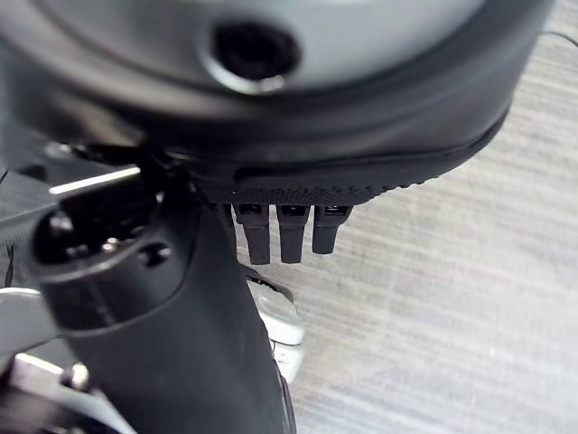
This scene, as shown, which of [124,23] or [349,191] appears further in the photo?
[349,191]

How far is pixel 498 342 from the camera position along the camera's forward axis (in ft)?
1.71

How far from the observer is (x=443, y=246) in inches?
21.53

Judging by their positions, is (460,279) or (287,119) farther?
(460,279)

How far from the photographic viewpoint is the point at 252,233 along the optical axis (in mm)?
144

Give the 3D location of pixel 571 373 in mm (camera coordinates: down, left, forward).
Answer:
(276, -530, 498)

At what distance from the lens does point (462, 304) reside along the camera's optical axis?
0.53 metres

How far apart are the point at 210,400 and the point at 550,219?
0.70 m

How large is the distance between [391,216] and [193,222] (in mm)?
557

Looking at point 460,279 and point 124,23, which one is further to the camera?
point 460,279

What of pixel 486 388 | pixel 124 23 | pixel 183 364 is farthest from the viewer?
pixel 486 388

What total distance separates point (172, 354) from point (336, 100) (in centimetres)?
6.3

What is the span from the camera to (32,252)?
47 mm

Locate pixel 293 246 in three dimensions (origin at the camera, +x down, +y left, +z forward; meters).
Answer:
(0.012, -0.003, 0.162)

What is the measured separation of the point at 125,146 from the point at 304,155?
0.123 feet

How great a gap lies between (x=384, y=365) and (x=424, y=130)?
595mm

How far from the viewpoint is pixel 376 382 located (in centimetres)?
54.9

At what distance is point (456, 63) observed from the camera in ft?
0.16

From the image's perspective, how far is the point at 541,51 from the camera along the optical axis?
54.8 centimetres

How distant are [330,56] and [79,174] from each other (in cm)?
5.1

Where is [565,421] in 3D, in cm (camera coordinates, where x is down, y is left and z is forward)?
(36.8, -52.3, 49.4)

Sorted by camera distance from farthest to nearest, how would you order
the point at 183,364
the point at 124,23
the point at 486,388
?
the point at 486,388
the point at 183,364
the point at 124,23

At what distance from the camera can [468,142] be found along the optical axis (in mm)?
68
